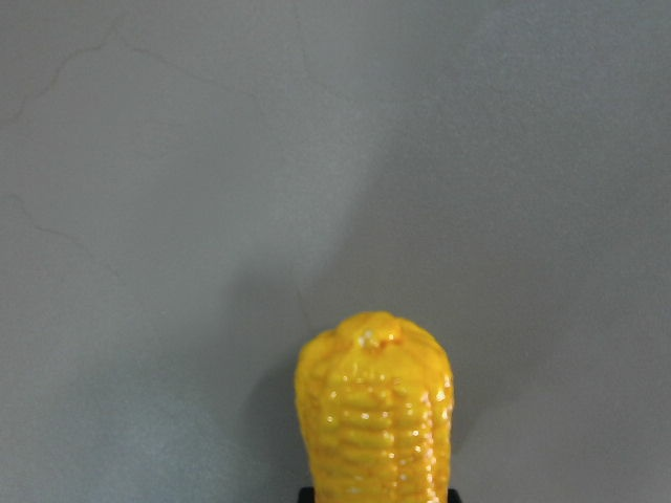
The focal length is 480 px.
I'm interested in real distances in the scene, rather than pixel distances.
Query: How far is the spot at pixel column 35, row 68 away from the spot at pixel column 159, row 222?
Result: 6.4 cm
Query: How far into the scene is the spot at pixel column 619, row 184, counting from the camera?
Result: 15.9 cm
Query: How far back from the lens is the spot at pixel column 193, row 277?
Result: 16.7 cm
Query: For this image, determine the depth of the spot at pixel column 35, row 68.
Result: 15.9 cm
Query: So how far away from us is the spot at pixel column 189, row 340 in this picture?
Result: 17.1 cm
